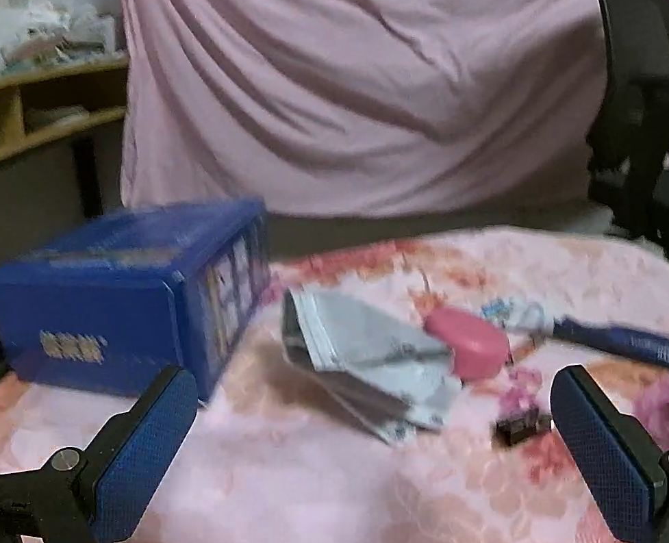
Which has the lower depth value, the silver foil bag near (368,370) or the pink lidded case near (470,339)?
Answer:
silver foil bag
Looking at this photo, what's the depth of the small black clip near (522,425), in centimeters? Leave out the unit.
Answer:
17.8
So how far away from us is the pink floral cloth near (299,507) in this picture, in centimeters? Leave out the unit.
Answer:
15.3
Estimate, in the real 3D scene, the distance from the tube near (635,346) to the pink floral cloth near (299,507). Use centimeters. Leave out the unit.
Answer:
22.8
